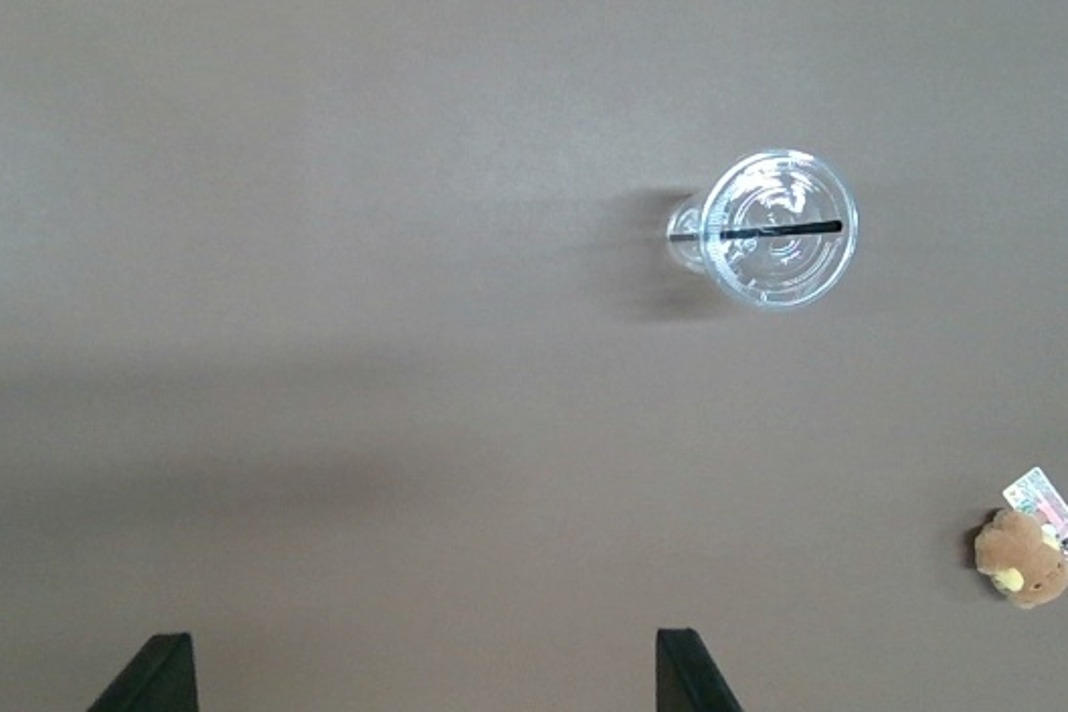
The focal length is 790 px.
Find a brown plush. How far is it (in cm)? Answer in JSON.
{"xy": [1020, 553], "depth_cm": 62.4}
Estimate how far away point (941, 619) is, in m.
0.660
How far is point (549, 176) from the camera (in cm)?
59.8
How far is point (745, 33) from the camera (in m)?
0.586
